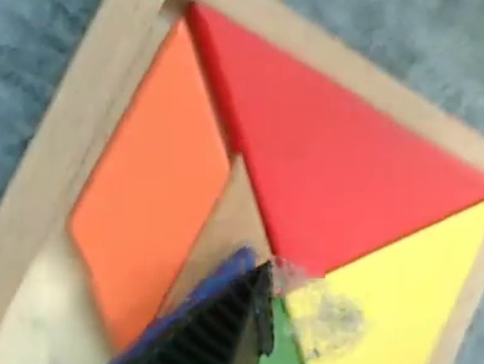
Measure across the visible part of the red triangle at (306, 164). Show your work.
Real span ≈ 3.9 cm
Opposite edges: (267, 230), (351, 92)
Span in pixels = √((351 - 267)² + (230 - 92)²) = 162 px
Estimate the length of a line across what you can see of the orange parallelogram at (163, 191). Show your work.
Real span ≈ 2.5 cm
Opposite edges: (100, 157), (208, 216)
Span in pixels = √((208 - 100)² + (216 - 157)²) = 123 px
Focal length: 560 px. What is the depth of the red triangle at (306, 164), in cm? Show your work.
Distance = focal length · real span / span in pixels = 560 · 3.9 / 162 = 13.5 cm
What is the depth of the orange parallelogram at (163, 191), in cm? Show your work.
Distance = focal length · real span / span in pixels = 560 · 2.5 / 123 = 11.4 cm
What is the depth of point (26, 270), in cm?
11.2
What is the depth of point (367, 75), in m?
0.136
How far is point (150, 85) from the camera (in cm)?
11.6
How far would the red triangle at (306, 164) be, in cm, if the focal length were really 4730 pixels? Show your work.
Distance = focal length · real span / span in pixels = 4730 · 3.9 / 162 = 113.9 cm
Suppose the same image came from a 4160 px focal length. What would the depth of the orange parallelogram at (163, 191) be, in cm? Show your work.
Distance = focal length · real span / span in pixels = 4160 · 2.5 / 123 = 84.6 cm
